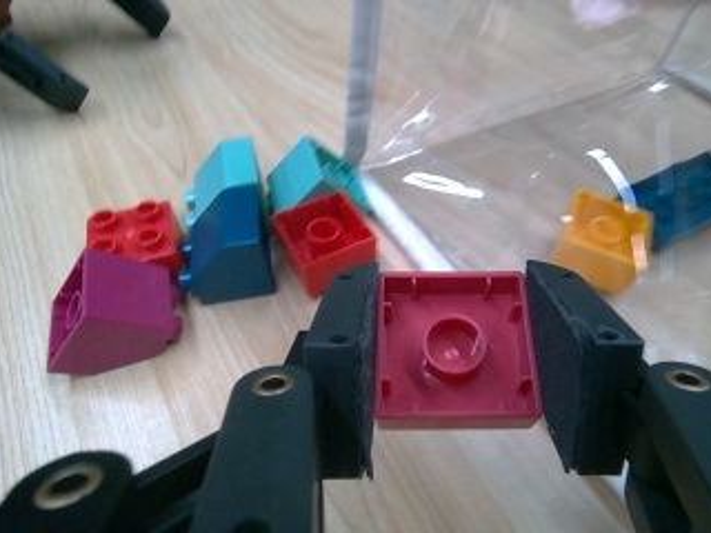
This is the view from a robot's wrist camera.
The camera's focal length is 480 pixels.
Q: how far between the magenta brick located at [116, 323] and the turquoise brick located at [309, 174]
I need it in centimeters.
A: roughly 9.0 cm
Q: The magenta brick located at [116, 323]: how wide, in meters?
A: roughly 0.048 m
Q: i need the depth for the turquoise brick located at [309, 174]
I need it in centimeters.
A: roughly 20.1 cm
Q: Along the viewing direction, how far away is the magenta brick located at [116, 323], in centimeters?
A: roughly 15.5 cm
